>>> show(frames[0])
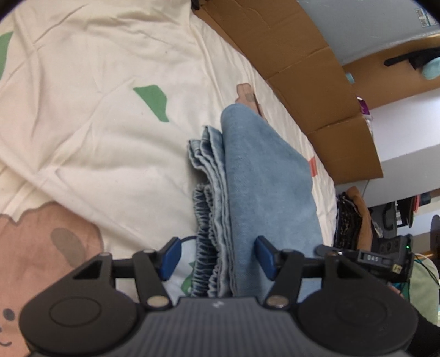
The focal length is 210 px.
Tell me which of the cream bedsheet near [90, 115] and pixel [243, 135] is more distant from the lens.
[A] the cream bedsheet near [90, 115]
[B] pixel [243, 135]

B

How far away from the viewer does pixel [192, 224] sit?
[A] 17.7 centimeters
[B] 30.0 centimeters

A

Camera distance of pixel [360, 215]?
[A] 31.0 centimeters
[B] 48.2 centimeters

B

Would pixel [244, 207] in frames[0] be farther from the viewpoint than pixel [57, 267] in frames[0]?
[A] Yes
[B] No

A

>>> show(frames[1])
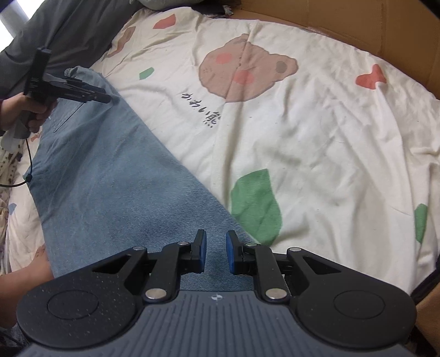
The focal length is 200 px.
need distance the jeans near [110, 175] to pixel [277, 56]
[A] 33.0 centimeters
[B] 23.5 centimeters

A

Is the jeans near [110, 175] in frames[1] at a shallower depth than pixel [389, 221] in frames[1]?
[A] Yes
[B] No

B

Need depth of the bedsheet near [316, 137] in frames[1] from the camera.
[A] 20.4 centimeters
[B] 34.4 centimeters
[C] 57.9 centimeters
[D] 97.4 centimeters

A

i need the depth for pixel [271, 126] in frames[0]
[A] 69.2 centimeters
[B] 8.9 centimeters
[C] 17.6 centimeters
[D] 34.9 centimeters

D

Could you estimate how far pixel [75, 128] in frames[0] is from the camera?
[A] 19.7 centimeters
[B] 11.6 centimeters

B

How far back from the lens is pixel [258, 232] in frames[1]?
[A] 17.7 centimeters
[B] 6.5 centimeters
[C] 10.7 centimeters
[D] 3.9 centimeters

A

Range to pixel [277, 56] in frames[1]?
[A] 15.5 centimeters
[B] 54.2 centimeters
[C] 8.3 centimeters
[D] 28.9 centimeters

D

